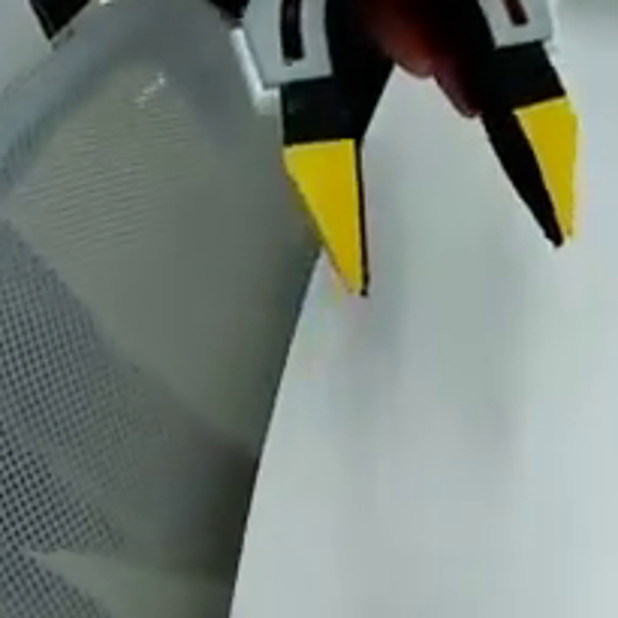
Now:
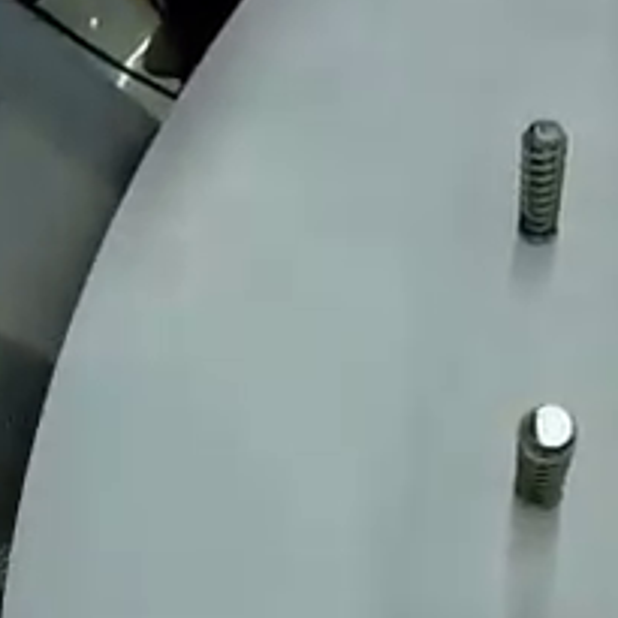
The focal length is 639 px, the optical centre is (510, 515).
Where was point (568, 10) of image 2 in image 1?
out of view
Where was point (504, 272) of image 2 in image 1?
out of view
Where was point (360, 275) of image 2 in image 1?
[587, 337]
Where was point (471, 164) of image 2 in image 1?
out of view
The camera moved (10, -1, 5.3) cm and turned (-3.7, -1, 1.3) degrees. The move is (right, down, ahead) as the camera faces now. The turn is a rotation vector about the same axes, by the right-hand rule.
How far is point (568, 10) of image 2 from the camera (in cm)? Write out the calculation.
In image 1: out of view, so can't triangulate
Estimated depth ≈ 28.7 cm
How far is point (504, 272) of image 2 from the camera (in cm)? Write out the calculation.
In image 1: out of view, so can't triangulate
Estimated depth ≈ 23.9 cm
